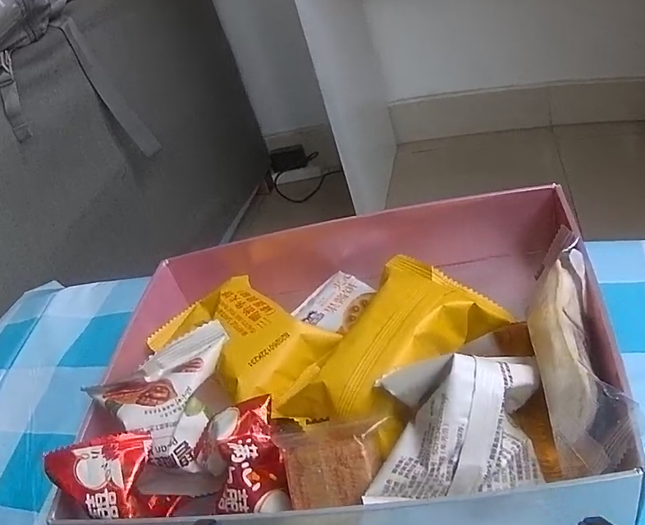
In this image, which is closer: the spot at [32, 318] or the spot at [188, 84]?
Should be the spot at [32, 318].
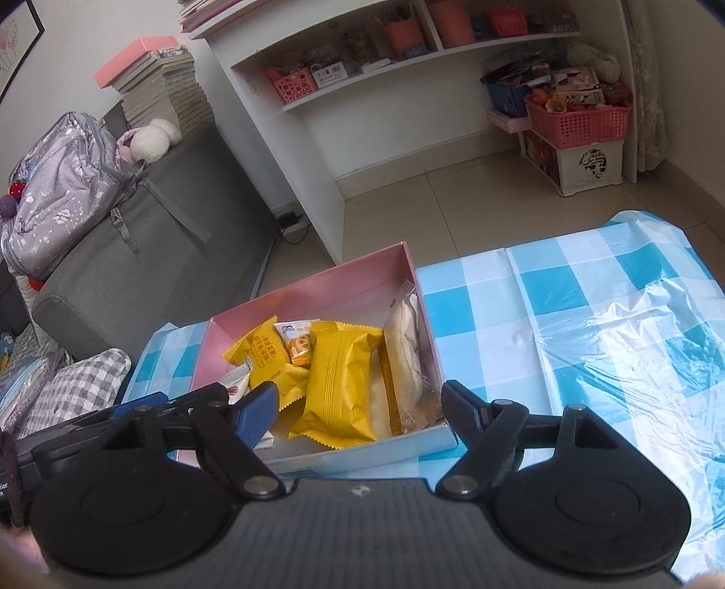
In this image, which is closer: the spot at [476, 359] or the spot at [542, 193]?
Should be the spot at [476, 359].
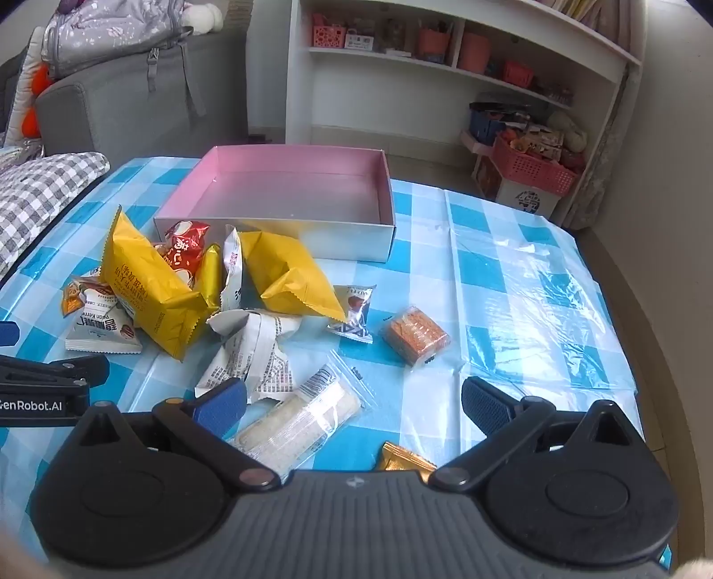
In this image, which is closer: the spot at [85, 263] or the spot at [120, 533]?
Should be the spot at [120, 533].
